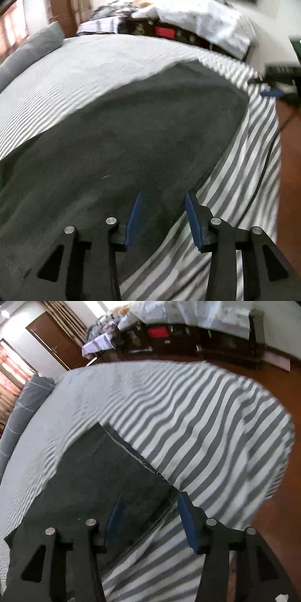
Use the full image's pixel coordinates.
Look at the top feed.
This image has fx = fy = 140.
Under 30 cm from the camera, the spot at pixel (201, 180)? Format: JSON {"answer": true}
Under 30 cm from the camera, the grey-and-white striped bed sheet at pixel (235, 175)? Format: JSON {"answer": true}
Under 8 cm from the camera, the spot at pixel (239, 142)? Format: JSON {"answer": false}
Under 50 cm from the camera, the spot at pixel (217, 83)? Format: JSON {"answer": true}
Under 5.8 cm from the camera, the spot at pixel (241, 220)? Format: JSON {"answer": false}
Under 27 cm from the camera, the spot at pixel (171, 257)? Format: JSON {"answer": true}
